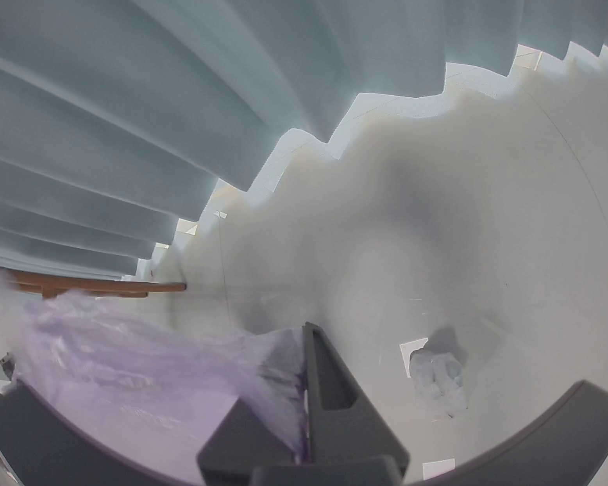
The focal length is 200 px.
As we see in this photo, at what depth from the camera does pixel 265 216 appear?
1.423 feet

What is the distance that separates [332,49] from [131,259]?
3.163ft

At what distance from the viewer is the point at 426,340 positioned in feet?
0.843

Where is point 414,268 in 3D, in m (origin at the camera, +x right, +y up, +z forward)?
(0.166, -0.040, 0.279)

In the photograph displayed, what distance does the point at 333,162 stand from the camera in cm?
36.8

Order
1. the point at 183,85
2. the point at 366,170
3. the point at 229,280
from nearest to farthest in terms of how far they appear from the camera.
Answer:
the point at 183,85, the point at 366,170, the point at 229,280

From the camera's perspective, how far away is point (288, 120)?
0.355 meters

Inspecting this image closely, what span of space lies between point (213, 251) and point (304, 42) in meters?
0.490

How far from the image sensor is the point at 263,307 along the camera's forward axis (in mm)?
406

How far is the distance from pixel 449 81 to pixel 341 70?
221 millimetres

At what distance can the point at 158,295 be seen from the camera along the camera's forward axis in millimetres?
654

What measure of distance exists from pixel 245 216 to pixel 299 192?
152mm

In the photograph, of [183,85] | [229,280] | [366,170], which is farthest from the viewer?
[229,280]

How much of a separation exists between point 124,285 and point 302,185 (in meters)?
0.500

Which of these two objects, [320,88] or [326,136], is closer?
[320,88]

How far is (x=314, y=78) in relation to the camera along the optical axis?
23.4 centimetres

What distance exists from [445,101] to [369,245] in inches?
11.86

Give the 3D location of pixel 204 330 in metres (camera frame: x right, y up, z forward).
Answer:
(-0.272, -0.241, 0.498)

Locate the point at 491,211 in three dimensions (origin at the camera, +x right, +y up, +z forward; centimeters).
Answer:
(27.5, 4.1, 22.6)

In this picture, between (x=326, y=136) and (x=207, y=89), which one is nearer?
(x=207, y=89)

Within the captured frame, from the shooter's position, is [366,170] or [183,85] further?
[366,170]

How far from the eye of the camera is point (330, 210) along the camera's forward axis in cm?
35.8

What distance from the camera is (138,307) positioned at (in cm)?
74.8
